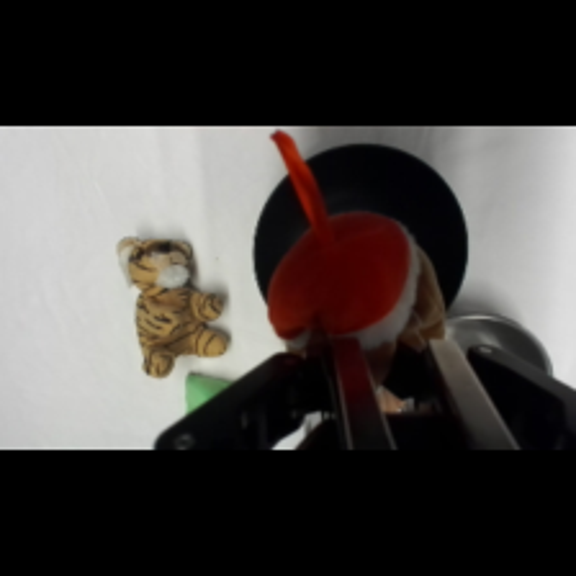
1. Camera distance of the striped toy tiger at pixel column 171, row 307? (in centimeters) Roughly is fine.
29 cm
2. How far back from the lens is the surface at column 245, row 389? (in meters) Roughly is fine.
0.10 m
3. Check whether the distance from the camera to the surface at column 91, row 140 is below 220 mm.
no
